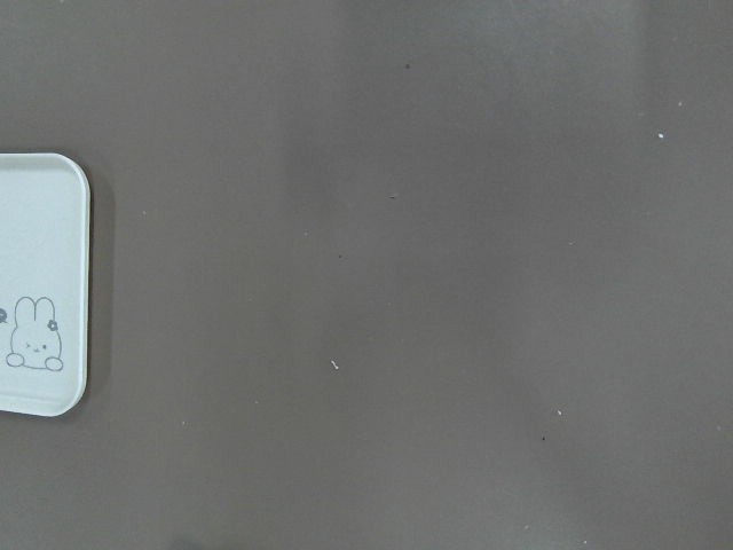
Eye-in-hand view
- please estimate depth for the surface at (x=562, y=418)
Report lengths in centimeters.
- Around 36.5 cm.
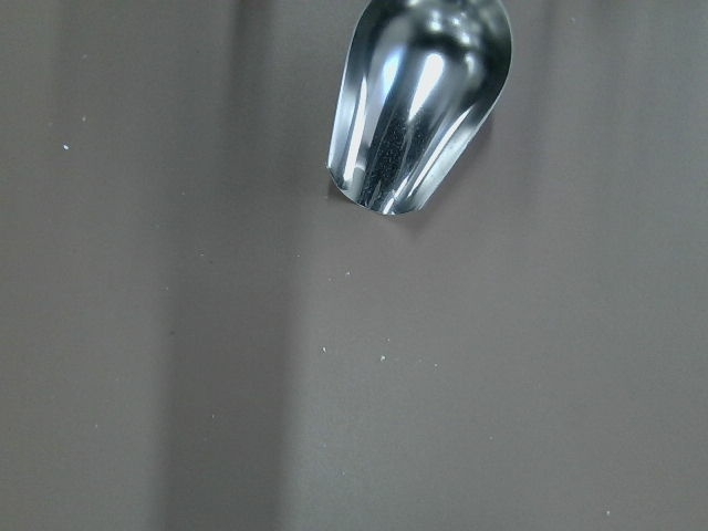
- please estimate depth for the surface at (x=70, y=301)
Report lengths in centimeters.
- Around 35.5 cm.
